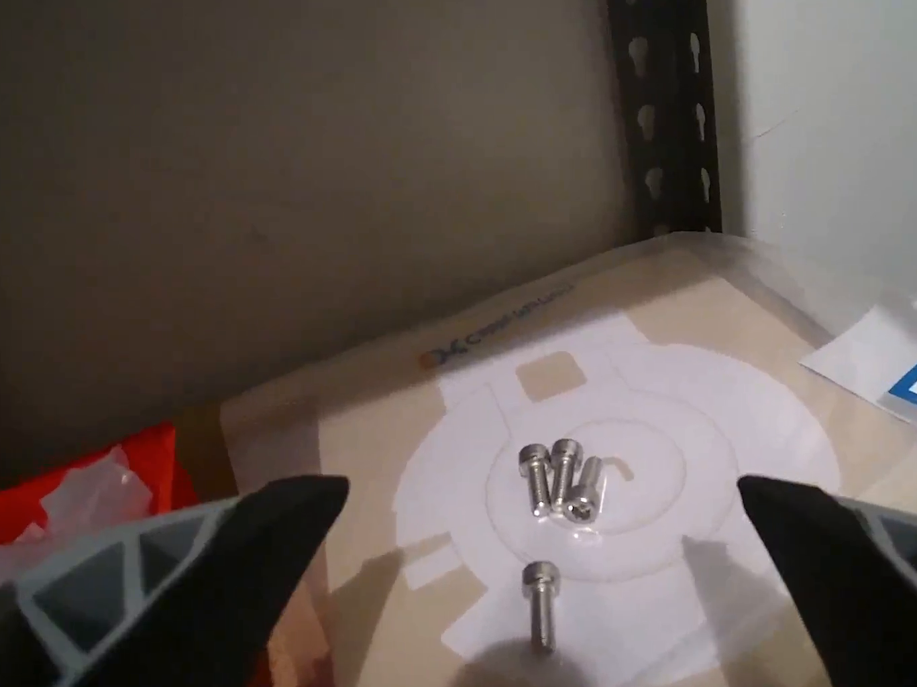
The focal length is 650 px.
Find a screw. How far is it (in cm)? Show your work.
Pixel: (538, 575)
Edges: (541, 561), (541, 653)
Apparent size = 653 - 561 = 92 px
Actual size: about 2.3 cm
Depth = focal length * actual size / apparent size = 650 * 2.3 / 92 = 16.2 cm
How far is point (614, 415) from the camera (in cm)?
21.9
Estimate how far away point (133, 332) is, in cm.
33.3
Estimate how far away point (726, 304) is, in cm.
26.0
